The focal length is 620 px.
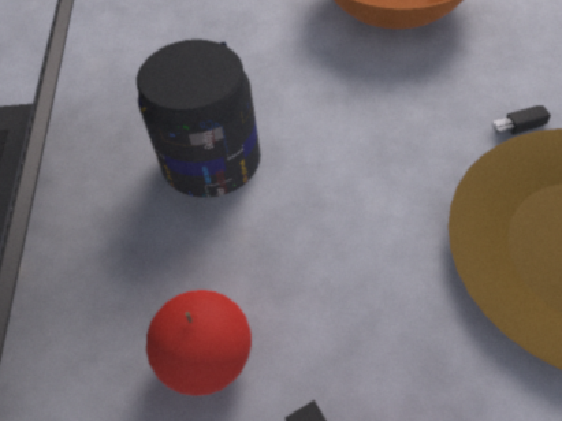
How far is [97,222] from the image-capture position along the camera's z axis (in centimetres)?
51.5

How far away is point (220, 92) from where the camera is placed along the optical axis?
0.445 m

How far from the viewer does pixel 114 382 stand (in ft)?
1.427

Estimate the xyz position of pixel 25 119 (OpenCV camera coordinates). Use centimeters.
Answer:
(-22.8, -8.2, 57.2)

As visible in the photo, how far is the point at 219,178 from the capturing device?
49.6cm

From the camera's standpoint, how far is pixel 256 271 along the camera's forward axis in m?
0.477

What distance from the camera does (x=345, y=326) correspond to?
1.461 feet

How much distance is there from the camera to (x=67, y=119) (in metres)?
0.585

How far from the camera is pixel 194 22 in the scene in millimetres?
656

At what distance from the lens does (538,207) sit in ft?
1.599
